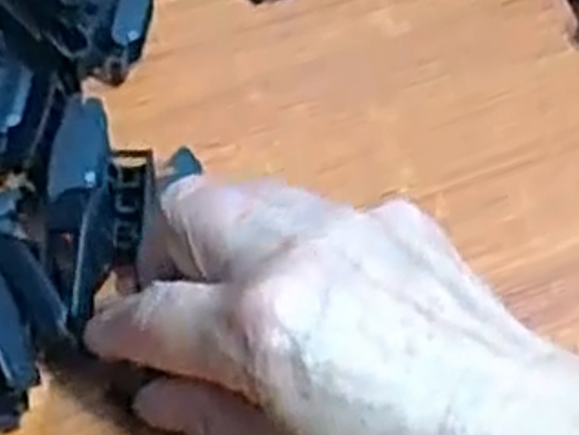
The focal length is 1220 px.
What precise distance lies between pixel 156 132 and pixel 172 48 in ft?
0.145

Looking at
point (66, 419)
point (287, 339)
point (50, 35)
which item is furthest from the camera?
point (50, 35)

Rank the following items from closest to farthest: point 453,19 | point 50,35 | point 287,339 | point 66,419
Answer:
point 287,339
point 66,419
point 50,35
point 453,19

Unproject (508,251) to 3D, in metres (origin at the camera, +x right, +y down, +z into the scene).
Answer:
(0.074, 0.011, 0.408)

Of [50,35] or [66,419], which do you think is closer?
[66,419]

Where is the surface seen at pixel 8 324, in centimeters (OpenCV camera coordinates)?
(-8.3, 3.2, 36.2)

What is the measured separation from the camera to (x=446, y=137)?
1.442 feet

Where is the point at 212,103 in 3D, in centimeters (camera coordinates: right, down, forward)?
(-2.8, -4.2, 44.7)

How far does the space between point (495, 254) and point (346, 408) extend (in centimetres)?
12.8

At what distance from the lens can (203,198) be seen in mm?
334

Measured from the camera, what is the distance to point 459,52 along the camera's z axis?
46.5cm

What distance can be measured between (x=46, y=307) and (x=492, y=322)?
139 millimetres

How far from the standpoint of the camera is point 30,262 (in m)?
0.378

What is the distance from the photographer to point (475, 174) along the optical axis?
430 millimetres

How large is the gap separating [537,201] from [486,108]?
47mm

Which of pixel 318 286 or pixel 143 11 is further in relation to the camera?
pixel 143 11

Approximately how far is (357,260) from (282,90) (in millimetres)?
150

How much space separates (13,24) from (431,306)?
206mm

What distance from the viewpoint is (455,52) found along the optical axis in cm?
46.6

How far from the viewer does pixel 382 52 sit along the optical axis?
46.3 cm

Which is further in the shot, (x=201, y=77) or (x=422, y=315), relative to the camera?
(x=201, y=77)

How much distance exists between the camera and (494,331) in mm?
315

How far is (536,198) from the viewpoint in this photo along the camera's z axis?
422 mm
